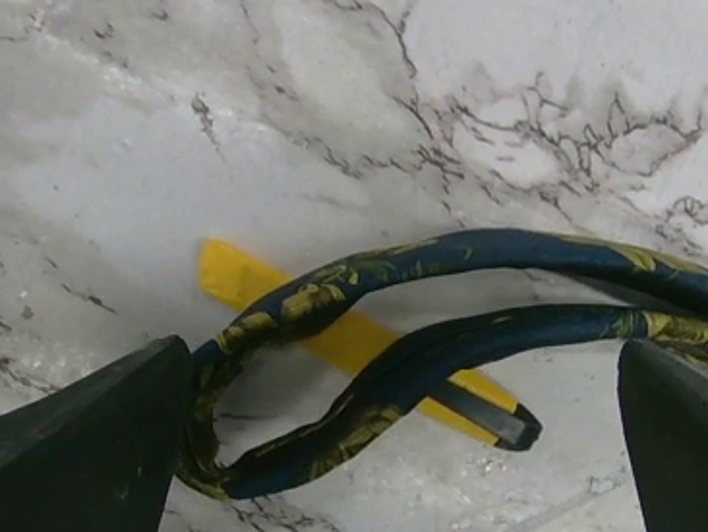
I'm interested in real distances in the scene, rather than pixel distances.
direct distance point (x=382, y=449)–point (x=486, y=430): 0.029 m
depth to point (x=382, y=387): 0.189 m
point (x=382, y=449) depth (from camera): 0.210 m
